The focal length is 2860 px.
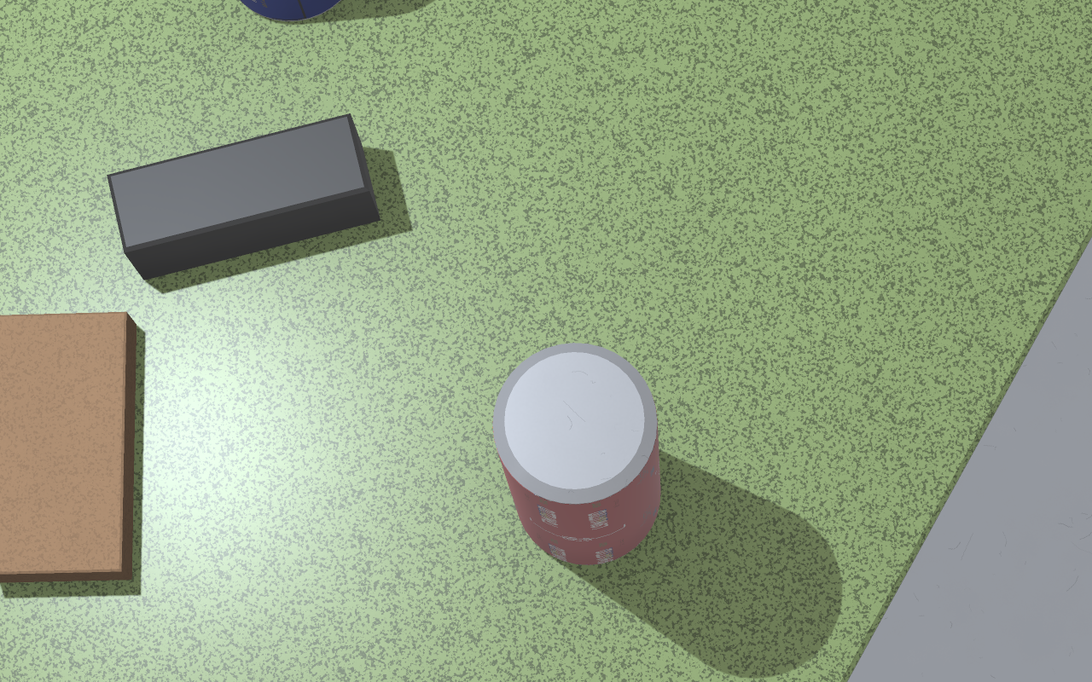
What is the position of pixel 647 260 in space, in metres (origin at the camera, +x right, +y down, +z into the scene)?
(0.038, -0.030, 1.067)

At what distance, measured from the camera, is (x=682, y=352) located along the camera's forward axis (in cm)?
105.8

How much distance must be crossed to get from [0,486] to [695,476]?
0.829ft

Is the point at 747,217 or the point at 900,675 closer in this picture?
the point at 747,217

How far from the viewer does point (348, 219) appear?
1.06m

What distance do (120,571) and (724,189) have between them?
264 mm

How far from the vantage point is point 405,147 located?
3.548 ft

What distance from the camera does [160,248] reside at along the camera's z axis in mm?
1040

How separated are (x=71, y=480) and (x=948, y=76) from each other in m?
0.36

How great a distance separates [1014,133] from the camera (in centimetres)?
107.2

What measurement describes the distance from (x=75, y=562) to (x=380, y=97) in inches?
8.29

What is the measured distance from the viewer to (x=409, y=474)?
1.05 m

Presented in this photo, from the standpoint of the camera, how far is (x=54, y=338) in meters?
1.05

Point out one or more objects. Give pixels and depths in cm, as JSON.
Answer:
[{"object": "block", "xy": [243, 197], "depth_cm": 103.6}]

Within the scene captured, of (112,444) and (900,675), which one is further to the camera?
(900,675)

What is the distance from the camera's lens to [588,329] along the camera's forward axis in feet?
3.48

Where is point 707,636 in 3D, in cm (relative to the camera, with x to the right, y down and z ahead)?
(5.8, 10.7, 103.3)
